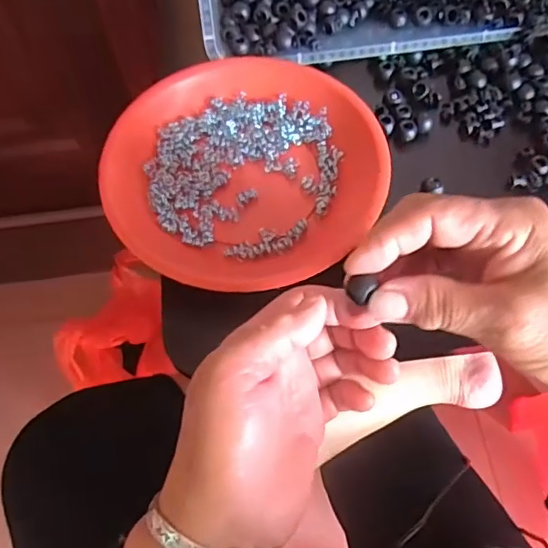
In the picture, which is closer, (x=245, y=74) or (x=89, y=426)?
(x=245, y=74)

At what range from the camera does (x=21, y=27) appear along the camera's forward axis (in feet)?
2.799

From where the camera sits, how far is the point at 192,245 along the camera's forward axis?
36.6 cm

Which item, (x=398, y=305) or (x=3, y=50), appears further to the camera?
(x=3, y=50)

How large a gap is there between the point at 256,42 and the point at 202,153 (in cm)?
10.4

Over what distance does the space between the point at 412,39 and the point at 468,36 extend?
0.145ft

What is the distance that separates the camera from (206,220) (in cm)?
37.4

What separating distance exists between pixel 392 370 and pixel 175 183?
0.689ft

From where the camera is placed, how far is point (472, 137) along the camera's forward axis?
41.5 cm

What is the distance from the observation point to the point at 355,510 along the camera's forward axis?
1.890 ft

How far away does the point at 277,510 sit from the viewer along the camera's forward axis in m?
0.226

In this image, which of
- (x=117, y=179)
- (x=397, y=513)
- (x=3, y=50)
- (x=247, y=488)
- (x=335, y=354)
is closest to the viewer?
(x=247, y=488)

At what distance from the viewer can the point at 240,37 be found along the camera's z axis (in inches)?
16.63

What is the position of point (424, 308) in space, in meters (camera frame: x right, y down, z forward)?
(0.066, 0.015, 0.236)

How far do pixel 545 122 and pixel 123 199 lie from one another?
0.314 metres

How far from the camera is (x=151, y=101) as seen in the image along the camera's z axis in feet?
1.333

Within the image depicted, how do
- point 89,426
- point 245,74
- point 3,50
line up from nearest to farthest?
point 245,74, point 89,426, point 3,50

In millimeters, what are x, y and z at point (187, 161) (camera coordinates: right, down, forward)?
(-64, -83, 397)

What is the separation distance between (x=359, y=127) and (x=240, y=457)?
26.1 cm

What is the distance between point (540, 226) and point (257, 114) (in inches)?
9.83

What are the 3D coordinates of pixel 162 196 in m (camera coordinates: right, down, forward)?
(-0.079, -0.055, 0.382)

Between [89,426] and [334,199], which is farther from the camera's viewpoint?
[89,426]

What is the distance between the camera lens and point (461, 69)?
430 mm
